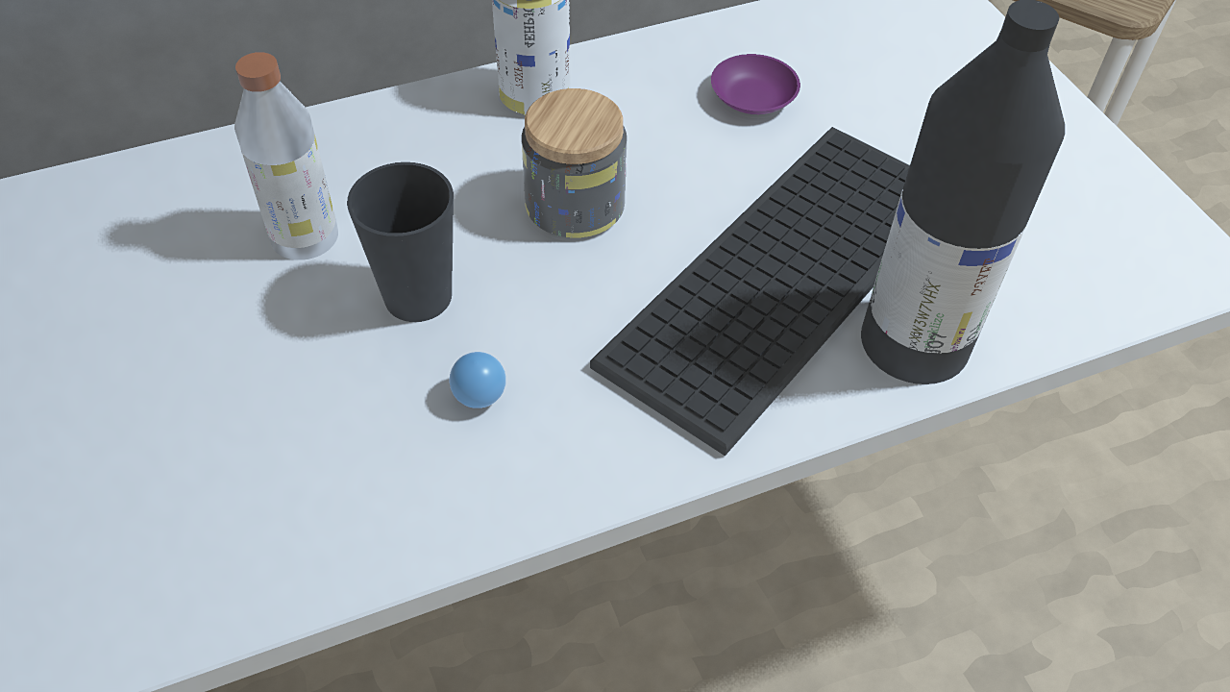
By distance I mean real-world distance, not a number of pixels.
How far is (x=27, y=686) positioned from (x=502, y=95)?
0.64 m

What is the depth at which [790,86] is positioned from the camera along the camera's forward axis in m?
1.09

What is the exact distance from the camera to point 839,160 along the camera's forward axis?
1025 mm

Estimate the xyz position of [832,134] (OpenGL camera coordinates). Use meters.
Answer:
(0.202, 0.197, -1.051)

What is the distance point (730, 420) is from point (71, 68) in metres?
0.77

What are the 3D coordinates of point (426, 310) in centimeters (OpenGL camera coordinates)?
(-15.2, 2.8, -90.9)

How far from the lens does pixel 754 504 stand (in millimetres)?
1532

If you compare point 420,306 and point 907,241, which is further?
point 420,306

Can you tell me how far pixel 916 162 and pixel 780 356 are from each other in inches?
7.59

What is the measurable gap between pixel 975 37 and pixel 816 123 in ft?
0.74

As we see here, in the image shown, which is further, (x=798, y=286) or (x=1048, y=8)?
(x=798, y=286)

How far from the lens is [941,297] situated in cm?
81.0

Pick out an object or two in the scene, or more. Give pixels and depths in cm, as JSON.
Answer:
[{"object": "bottle", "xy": [283, 161], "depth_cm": 87.5}, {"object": "keyboard", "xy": [762, 293], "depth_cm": 92.3}]

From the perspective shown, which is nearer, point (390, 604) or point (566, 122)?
point (390, 604)

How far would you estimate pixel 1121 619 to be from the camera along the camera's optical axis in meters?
1.44

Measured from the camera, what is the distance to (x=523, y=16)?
3.236 ft

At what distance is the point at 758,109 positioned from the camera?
106.2cm

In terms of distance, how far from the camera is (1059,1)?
1.49 meters
